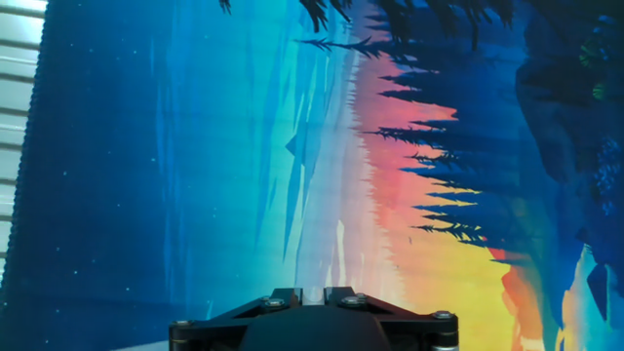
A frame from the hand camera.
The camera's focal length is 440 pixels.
(1) If I'm looking through this camera, how far away is the point at 363,95? Measure in centimeters. Roughly is fine.
Solution: 55cm
(2) Estimate how far the point at 566,226 lies from the point at 524,304 in the physical scene. Measure in centimeters. Roughly is fine.
Solution: 11cm
(3) From where this photo was taken, how far away is the point at 293,160? Measure in centimeters. Roughly is fine.
Solution: 53cm
